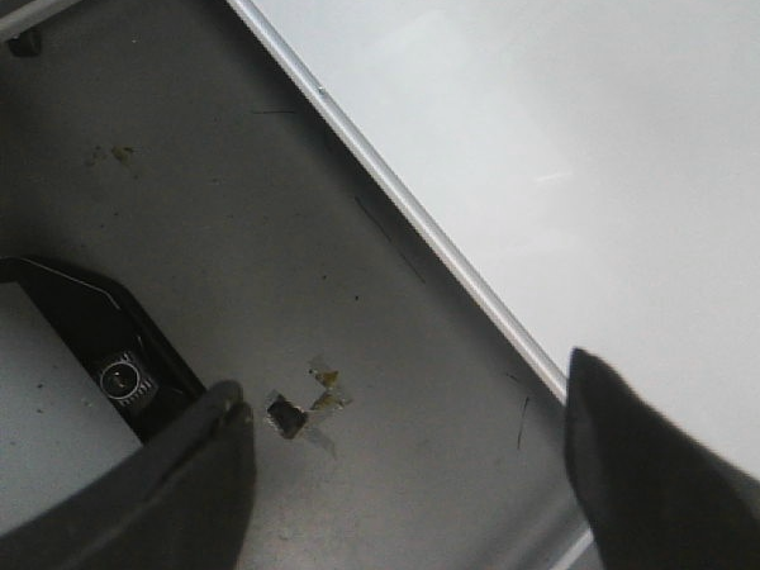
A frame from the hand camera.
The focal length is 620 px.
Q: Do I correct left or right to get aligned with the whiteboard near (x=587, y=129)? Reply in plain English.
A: Relative to the gripper, the whiteboard near (x=587, y=129) is on the right.
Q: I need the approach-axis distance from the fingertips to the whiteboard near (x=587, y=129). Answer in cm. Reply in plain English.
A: The approach depth from the fingertips to the whiteboard near (x=587, y=129) is about 24.7cm.
